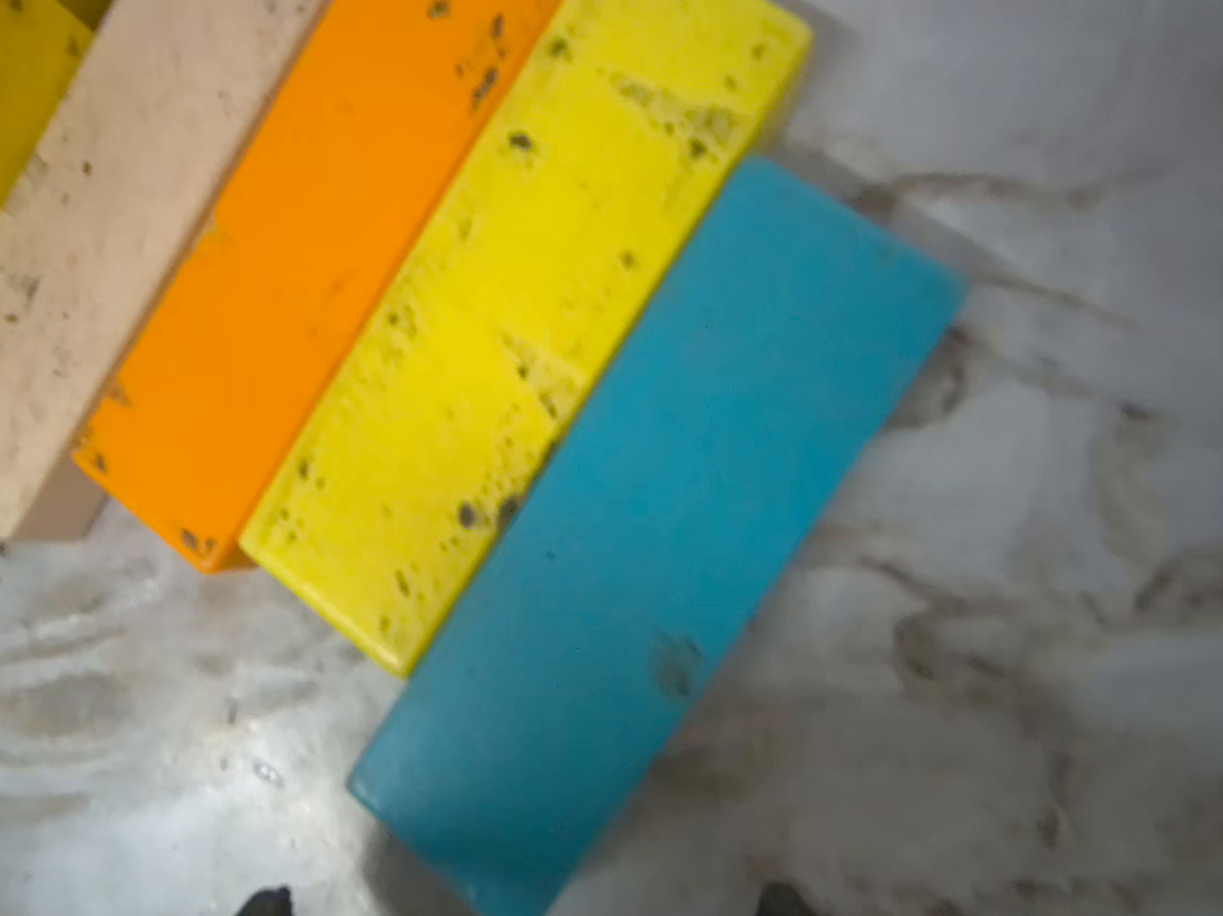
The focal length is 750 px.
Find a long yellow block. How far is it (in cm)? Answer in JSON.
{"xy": [656, 79], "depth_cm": 9.1}
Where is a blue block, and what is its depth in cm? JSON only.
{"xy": [797, 317], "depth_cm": 8.6}
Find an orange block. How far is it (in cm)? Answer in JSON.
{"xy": [440, 5], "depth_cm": 9.7}
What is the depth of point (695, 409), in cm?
8.8
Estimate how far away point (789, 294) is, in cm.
8.7
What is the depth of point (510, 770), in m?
0.091
